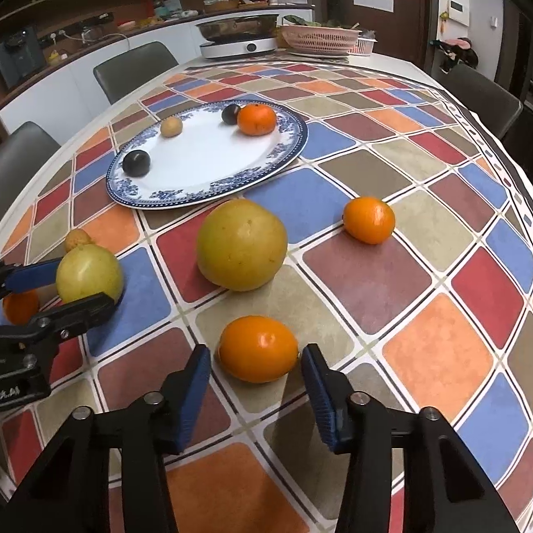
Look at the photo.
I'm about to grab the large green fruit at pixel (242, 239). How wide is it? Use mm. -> It's about 46 millimeters across.
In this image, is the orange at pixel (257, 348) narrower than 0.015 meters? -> No.
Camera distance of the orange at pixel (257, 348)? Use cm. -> I'd say 10.7 centimeters.
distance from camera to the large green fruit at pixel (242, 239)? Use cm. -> About 11.8 centimeters from the camera.
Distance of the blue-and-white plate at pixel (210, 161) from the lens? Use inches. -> Its depth is about 8.7 inches.
